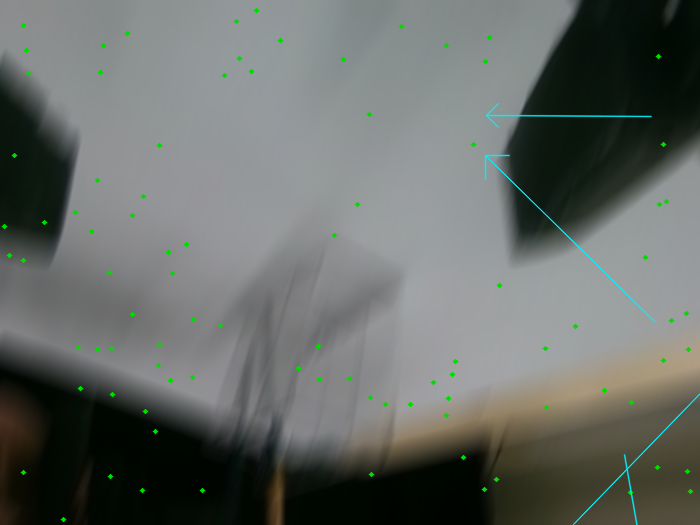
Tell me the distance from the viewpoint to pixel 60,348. It's 44.5 centimetres away.
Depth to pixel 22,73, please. 21.2 centimetres.
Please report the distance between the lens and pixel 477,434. Roughly 51.6 centimetres from the viewpoint.
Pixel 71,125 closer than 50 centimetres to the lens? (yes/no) Yes
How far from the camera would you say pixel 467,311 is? That's 30.9 centimetres.
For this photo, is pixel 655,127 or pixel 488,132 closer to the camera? Looks like pixel 655,127.
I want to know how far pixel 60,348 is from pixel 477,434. That's roughly 43.4 centimetres.
